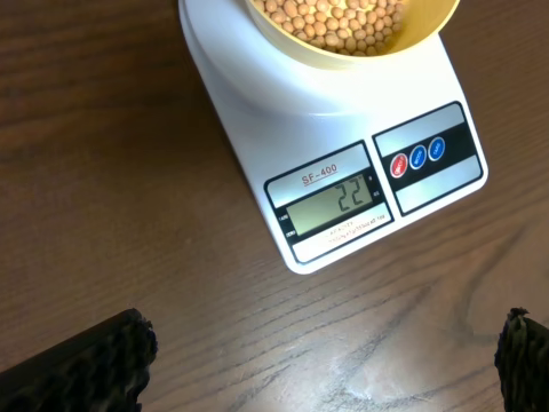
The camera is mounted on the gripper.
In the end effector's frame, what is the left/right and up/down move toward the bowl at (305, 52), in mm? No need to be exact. 11 millimetres to the left, 61 millimetres up
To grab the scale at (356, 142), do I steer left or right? right
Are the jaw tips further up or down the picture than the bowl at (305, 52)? down
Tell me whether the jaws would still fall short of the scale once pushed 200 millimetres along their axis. no
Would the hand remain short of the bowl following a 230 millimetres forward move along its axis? no
